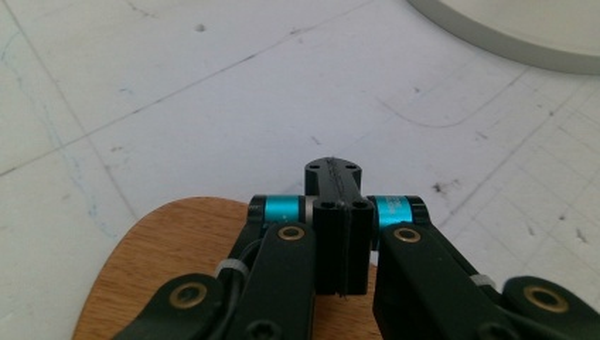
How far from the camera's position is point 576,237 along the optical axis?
4.89 inches

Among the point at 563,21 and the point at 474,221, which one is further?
the point at 563,21

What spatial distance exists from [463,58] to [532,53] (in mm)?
38

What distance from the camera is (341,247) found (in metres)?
0.075

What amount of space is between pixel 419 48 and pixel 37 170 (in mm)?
201

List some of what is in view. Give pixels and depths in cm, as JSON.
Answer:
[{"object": "rounded blade", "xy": [170, 255], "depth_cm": 10.3}]

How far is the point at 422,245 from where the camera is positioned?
0.065m

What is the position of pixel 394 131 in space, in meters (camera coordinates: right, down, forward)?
(0.045, -0.019, 0.147)

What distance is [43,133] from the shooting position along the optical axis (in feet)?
0.441

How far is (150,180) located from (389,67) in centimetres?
13.5

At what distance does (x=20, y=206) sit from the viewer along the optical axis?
0.117 meters

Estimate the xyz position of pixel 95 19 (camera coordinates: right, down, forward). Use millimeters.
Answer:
(-120, -88, 178)

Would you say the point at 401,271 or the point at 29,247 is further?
the point at 29,247

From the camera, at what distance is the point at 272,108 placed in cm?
15.0

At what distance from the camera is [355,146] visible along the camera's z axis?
5.55 inches

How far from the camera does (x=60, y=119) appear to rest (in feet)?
0.456

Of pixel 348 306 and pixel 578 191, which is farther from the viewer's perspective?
pixel 578 191

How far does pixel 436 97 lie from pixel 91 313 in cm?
17.3
